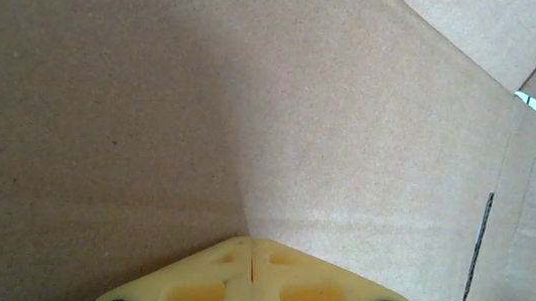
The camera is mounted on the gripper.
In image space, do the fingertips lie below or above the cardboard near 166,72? Below.
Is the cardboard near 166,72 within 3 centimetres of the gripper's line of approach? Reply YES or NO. NO.
